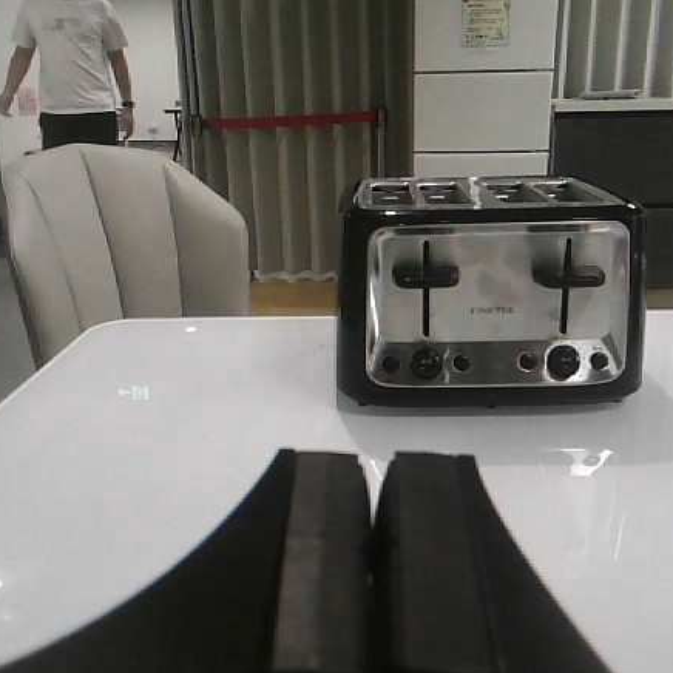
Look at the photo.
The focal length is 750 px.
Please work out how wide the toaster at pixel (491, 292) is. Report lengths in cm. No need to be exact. 25 cm.
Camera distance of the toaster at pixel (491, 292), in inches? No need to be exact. 25 in.
